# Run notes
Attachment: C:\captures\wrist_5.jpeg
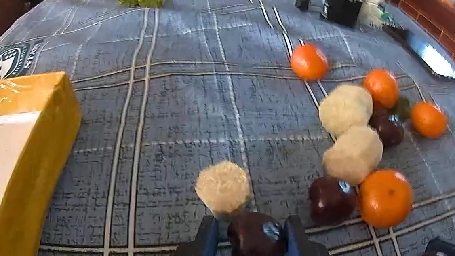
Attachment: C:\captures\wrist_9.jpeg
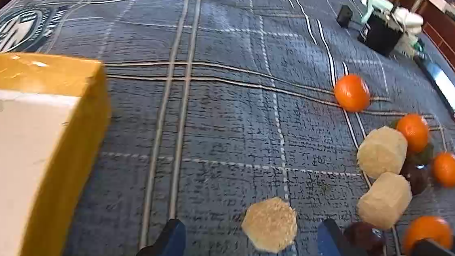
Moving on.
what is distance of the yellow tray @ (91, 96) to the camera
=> approximately 0.112 m
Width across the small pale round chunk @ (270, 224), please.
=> approximately 0.029 m
